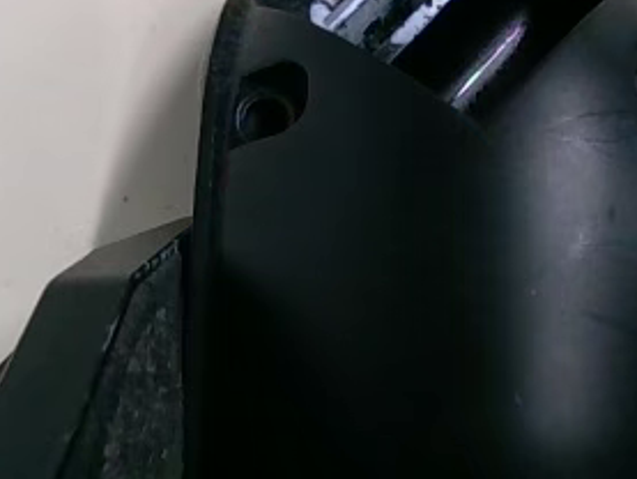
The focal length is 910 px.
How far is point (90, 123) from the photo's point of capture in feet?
0.398

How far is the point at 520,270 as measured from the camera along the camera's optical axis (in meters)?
0.083

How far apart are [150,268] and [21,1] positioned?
0.215 feet

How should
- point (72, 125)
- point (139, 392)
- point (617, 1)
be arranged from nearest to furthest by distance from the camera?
point (139, 392) < point (617, 1) < point (72, 125)

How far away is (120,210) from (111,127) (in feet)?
0.039

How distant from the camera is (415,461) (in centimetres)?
7.9

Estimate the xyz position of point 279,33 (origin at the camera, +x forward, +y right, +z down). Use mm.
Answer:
(94, -4, -22)

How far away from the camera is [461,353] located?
3.21 inches

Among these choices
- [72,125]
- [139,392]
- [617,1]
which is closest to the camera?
[139,392]

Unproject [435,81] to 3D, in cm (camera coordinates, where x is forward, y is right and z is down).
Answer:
(9.6, 1.3, -1.7)

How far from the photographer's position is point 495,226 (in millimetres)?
84

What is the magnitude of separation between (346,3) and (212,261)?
0.106 feet

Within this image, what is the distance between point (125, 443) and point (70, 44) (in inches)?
2.84

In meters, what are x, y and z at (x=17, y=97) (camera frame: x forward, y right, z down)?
(0.123, -0.041, -0.019)

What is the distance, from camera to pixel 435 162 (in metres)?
0.086

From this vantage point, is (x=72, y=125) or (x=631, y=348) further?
(x=72, y=125)

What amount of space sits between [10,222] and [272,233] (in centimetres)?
4.7

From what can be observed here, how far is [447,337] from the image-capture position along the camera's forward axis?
0.269ft

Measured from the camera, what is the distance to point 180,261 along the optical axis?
0.290ft

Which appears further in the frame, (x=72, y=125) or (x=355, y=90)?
(x=72, y=125)

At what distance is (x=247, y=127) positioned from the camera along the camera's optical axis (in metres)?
0.093

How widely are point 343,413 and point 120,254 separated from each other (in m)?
0.025
